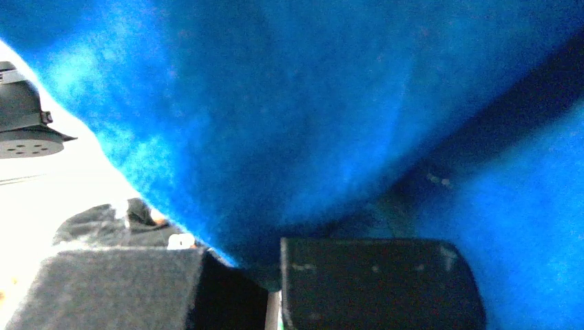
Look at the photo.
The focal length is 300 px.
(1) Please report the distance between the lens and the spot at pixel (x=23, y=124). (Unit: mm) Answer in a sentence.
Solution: It's roughly 312 millimeters from the lens.
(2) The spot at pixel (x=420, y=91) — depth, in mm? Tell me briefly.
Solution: Looks like 58 millimeters.
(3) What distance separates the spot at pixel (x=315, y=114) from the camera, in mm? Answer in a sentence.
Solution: The depth is 64 millimeters.
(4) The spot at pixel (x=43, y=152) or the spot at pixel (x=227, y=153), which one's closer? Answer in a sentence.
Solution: The spot at pixel (x=227, y=153) sits closer.
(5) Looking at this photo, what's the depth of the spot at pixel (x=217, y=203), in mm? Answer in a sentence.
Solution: Its depth is about 70 millimeters.
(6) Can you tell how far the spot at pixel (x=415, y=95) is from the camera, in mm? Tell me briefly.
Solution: Around 59 millimeters.
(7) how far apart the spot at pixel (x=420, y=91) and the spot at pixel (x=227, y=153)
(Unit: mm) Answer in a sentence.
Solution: The distance is about 42 millimeters.
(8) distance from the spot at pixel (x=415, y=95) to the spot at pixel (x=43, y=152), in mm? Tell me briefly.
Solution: Roughly 447 millimeters.
